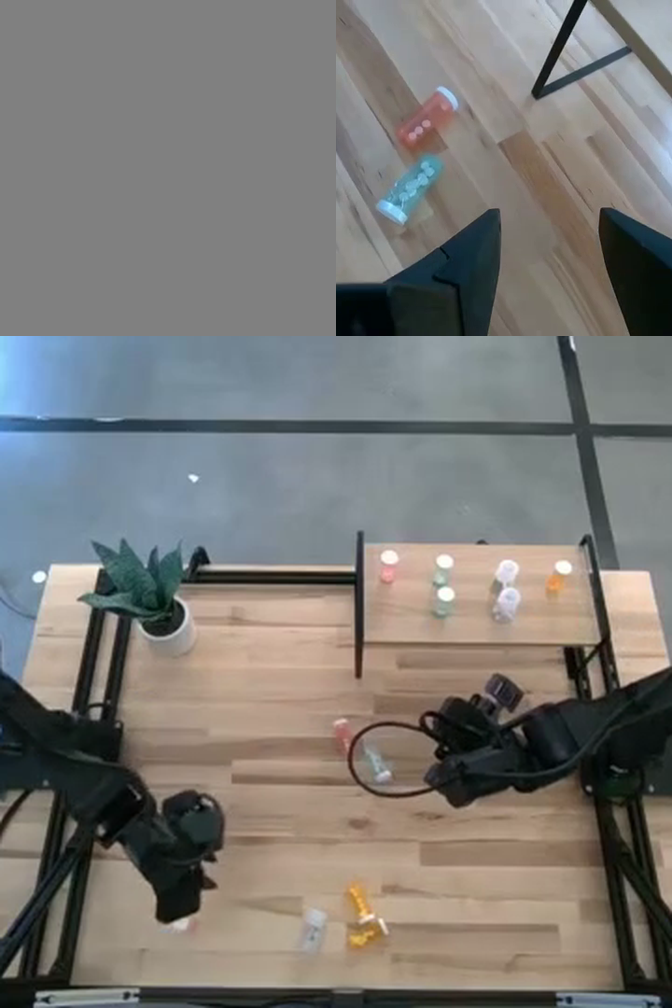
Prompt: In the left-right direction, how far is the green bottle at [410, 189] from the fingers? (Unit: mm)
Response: left by 111 millimetres

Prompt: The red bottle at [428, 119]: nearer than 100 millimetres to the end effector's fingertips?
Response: no

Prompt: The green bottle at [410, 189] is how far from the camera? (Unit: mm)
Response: roughly 258 millimetres

